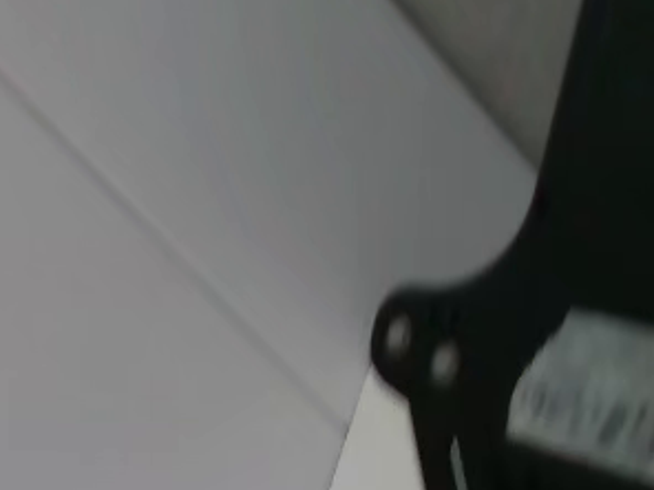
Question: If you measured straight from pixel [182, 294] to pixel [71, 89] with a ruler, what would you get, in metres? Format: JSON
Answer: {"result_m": 0.112}

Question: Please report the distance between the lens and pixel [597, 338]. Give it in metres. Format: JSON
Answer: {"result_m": 0.152}

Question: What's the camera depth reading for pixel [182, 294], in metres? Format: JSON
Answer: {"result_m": 0.647}

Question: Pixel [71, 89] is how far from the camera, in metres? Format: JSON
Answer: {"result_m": 0.643}

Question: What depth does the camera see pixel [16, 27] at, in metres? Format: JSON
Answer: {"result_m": 0.631}

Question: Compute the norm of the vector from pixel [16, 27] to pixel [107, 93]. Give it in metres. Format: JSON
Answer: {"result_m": 0.056}

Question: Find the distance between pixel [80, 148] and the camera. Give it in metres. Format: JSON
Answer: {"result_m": 0.632}

